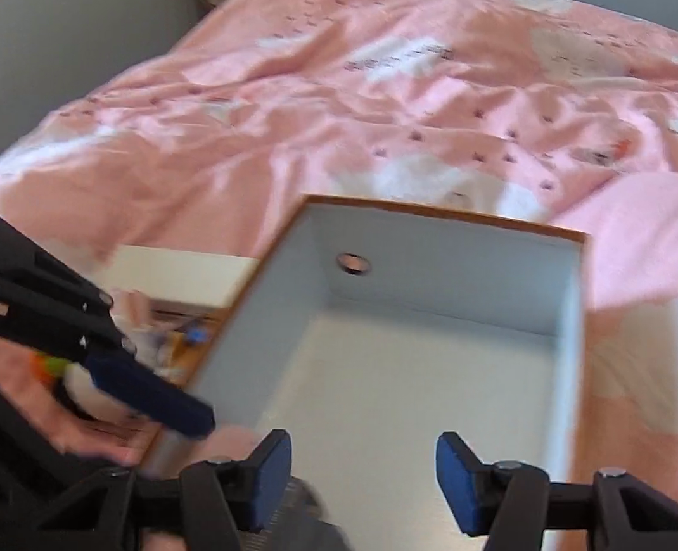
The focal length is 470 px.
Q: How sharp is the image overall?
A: The image is rather soft and blurry, especially around the small items on the left.
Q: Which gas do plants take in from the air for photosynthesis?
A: Carbon dioxide
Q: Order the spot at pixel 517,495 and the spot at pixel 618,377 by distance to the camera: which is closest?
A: spot at pixel 517,495
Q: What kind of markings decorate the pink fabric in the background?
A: It has white patches and small dark marks scattered across it.
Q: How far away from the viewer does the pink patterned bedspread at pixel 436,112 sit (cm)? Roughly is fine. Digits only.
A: 57
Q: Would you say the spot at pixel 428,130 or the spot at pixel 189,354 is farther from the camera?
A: spot at pixel 428,130
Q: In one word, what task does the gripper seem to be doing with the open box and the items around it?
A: Packing
